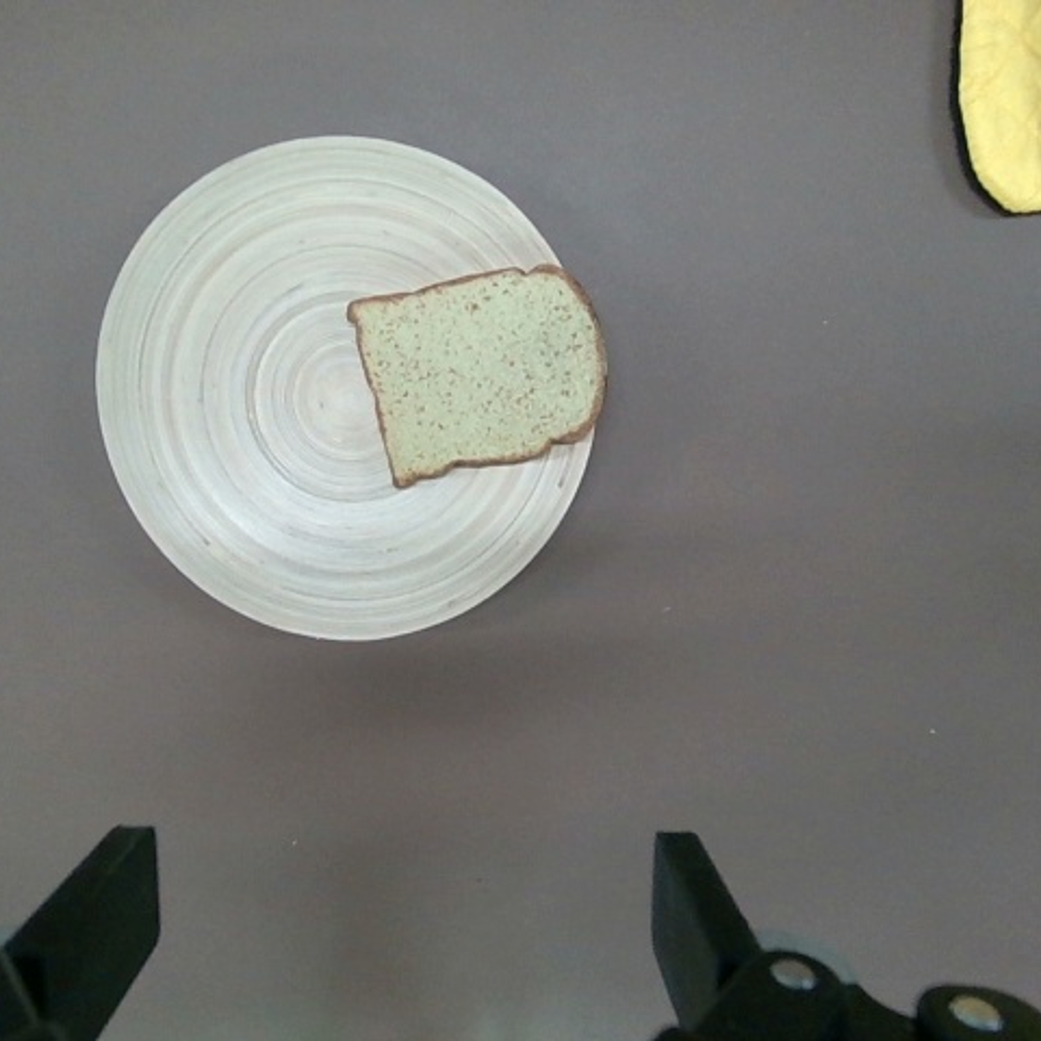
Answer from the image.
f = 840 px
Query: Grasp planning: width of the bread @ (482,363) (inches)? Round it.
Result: Approx. 5 inches
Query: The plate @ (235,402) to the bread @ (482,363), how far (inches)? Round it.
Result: Approx. 6 inches
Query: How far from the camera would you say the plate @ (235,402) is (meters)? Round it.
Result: Approx. 0.53 meters
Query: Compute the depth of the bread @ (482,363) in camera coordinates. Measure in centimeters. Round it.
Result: Approx. 49 centimeters
